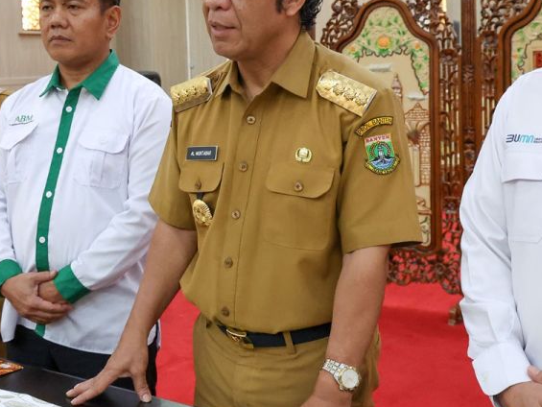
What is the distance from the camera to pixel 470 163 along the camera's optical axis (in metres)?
4.43

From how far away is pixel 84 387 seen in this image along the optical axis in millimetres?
1542

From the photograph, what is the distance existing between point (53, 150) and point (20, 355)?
1.75 ft

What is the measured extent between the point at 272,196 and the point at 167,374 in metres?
2.33

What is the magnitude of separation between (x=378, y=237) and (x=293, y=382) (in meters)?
0.31

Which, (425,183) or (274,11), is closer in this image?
(274,11)

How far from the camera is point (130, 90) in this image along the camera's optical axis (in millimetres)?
2190

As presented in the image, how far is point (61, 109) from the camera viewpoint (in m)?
2.21

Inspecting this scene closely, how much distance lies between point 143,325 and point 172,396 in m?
1.77

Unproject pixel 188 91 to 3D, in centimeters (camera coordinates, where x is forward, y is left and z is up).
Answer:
(176, 17, 23)

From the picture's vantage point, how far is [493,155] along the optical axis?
1599mm

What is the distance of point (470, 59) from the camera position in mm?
4354

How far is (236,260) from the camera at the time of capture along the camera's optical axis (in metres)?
1.58

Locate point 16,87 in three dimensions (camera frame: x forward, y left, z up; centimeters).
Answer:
(846, 260, 118)

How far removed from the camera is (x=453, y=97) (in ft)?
14.5

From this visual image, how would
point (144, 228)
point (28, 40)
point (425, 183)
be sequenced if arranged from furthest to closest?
point (28, 40) > point (425, 183) > point (144, 228)

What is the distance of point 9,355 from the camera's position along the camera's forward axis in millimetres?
2229

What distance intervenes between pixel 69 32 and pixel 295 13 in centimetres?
75

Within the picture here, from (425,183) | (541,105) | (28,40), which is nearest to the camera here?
(541,105)

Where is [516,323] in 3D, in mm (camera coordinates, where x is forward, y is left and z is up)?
(1514, -425, -205)

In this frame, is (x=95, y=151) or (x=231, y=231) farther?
(x=95, y=151)

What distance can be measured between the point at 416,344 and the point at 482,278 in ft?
8.90

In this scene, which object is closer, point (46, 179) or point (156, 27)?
point (46, 179)
